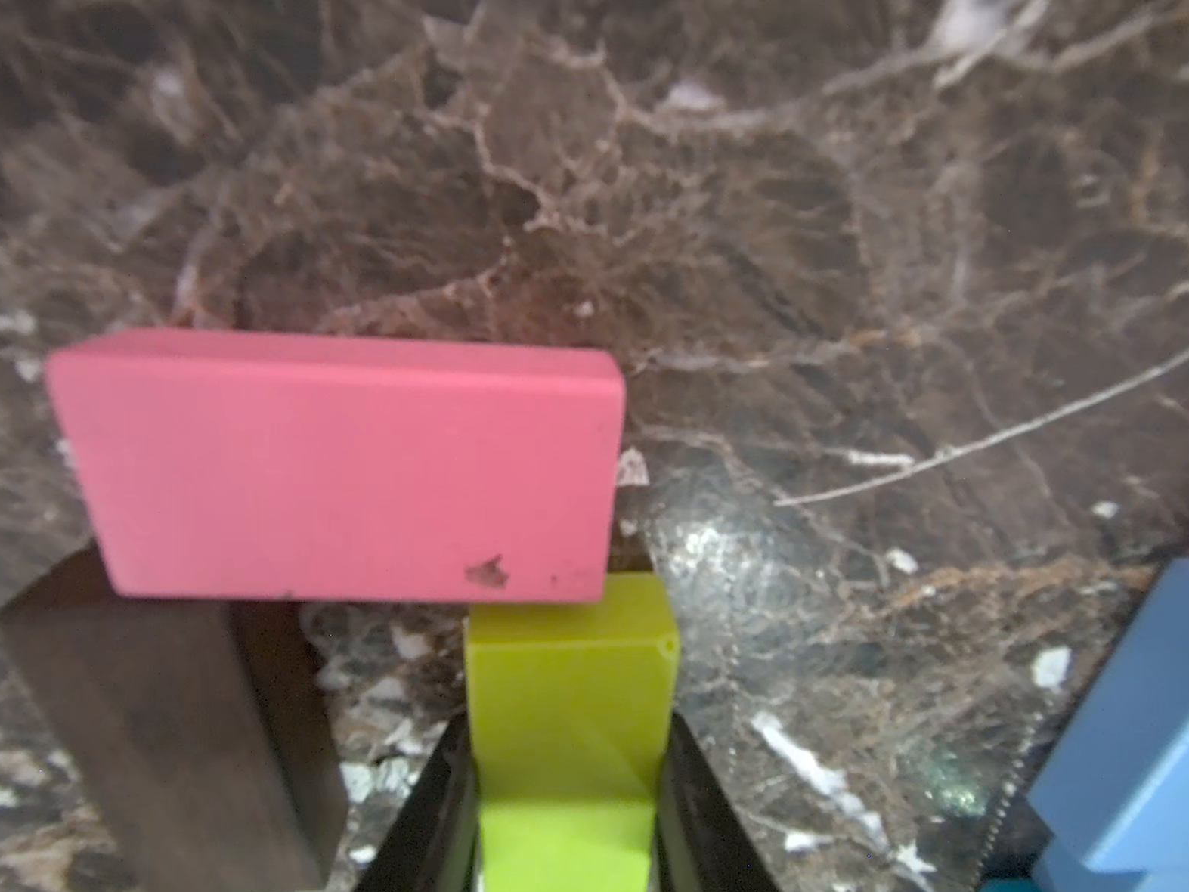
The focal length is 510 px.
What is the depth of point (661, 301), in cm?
6.4
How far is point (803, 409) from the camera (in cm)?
7.0
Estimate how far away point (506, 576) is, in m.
0.06
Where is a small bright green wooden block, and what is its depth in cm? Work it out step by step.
Location: (571, 669)
Edge pixels: (472, 740), (667, 740)
Span in pixels = 667 - 472 = 195 px
Physical span ~ 2.9 cm
Distance from the camera = focal length * physical span / span in pixels = 510 * 2.9 / 195 = 7.6 cm
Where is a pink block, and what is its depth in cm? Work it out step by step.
Location: (289, 467)
Edge pixels: (73, 461), (613, 471)
Span in pixels = sqrt((613 - 73)**2 + (471 - 461)**2) = 540 px
Physical span ~ 5.6 cm
Distance from the camera = focal length * physical span / span in pixels = 510 * 5.6 / 540 = 5.3 cm
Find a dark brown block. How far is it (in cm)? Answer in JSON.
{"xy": [178, 697], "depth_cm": 6.6}
